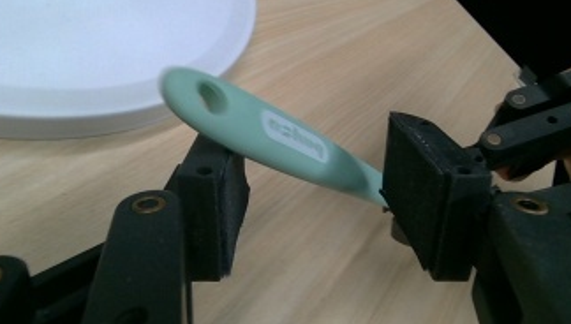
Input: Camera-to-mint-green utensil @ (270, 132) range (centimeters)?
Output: 9.2 centimetres from the camera.
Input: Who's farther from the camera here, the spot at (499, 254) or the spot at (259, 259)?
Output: The spot at (259, 259) lies farther out.
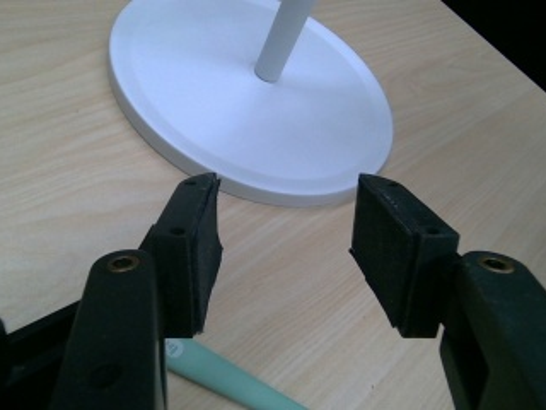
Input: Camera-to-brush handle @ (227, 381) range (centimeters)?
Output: 15.3 centimetres from the camera.
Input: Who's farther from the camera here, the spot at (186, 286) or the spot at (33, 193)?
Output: The spot at (33, 193) lies farther out.
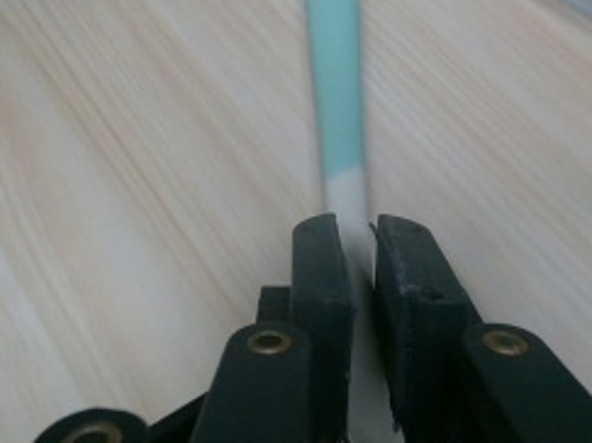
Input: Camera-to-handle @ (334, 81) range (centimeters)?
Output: 13.3 centimetres from the camera.
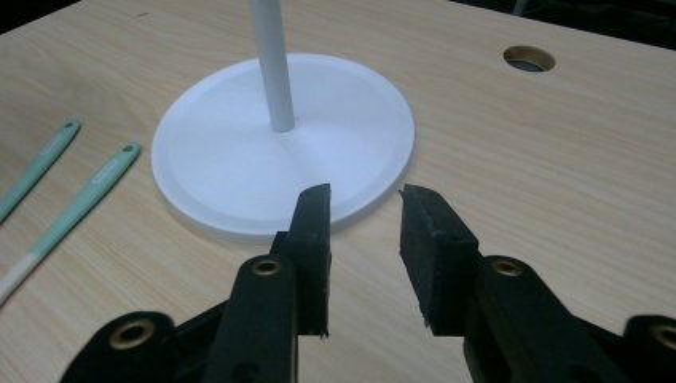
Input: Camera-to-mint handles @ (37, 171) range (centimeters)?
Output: 26.6 centimetres from the camera.
